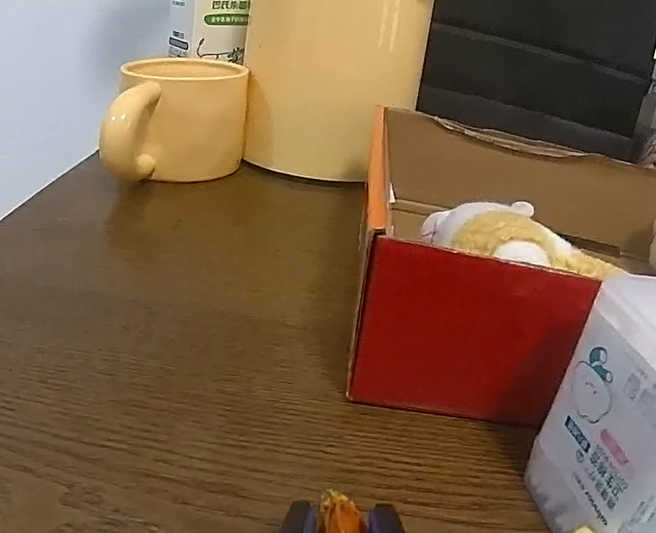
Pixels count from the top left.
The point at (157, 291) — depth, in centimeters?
Around 30.5 centimeters.
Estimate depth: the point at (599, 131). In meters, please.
Around 0.567 meters.
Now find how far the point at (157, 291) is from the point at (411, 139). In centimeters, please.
Around 20.2 centimeters.
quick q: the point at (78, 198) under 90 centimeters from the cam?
Yep.
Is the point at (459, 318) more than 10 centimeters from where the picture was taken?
Yep.
